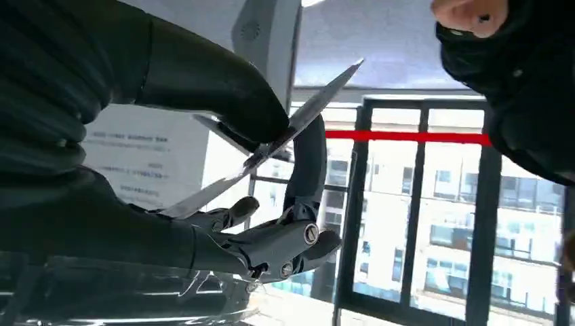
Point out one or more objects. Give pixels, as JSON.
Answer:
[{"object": "thin card", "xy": [319, 102]}]

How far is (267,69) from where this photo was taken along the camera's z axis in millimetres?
1149
